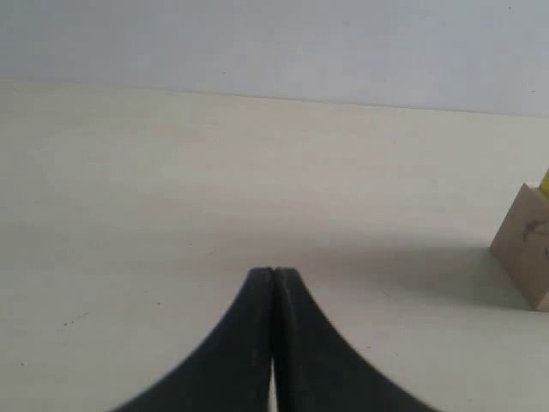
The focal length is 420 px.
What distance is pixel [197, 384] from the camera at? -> 6.5 cm
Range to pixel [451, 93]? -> 68.1 cm
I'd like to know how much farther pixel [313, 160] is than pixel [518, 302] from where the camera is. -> 16.1 cm
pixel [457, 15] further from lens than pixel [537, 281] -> yes
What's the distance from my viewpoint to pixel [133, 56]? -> 62.5 cm
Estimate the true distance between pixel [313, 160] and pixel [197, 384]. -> 46.7 cm
